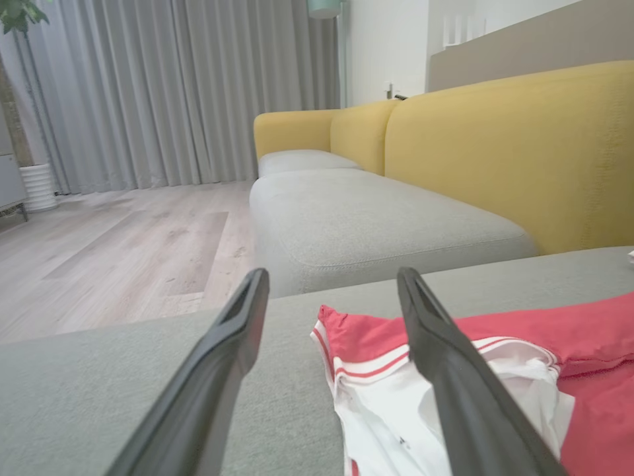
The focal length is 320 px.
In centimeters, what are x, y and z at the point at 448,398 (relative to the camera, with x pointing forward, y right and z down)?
(6.9, 2.9, 3.6)

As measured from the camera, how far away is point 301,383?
24.1 cm

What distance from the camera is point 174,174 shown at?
3429 millimetres

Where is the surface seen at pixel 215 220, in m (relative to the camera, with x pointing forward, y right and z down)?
(2.103, -0.648, -0.112)

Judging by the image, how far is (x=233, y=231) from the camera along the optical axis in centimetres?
186.7

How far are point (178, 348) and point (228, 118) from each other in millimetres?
3423

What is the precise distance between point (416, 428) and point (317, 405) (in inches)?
2.90

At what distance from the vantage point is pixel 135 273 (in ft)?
4.567

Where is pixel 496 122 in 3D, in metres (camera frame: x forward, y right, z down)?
(0.827, 0.466, -0.301)

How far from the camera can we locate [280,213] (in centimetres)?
87.1

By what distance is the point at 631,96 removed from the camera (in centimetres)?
54.5

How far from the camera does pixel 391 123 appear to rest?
1.520 m

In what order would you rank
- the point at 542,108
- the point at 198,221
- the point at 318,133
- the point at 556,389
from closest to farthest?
the point at 556,389
the point at 542,108
the point at 198,221
the point at 318,133

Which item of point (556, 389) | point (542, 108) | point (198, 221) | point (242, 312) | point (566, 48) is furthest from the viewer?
point (198, 221)

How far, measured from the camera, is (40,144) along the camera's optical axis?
10.203ft

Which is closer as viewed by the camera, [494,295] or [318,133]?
[494,295]

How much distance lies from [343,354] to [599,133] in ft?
2.223

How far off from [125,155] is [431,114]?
10.439 ft

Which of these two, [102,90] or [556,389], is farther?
[102,90]

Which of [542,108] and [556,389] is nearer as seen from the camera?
[556,389]

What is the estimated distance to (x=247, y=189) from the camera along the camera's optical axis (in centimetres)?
307.4

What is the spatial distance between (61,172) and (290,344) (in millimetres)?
3908

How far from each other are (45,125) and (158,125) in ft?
3.307
